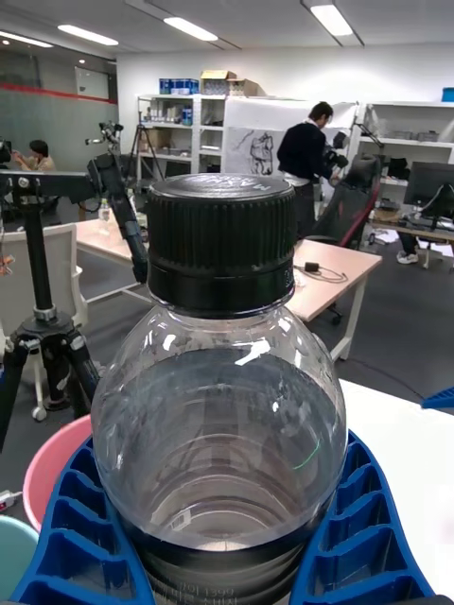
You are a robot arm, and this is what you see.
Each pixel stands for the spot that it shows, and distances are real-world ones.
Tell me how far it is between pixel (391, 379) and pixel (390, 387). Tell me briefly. Approximately 0.09 m.
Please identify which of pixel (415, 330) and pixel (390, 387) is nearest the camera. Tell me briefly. Pixel (390, 387).
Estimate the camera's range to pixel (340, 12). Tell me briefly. Somewhere near 4.63 m.
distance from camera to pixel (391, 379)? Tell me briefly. I'd say 2.39 m.
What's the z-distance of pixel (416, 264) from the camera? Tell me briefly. About 4.63 m.
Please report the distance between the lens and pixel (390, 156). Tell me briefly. Looks like 6.00 m.
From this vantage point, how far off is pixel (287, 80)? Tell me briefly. The camera is 6.39 m from pixel (287, 80).
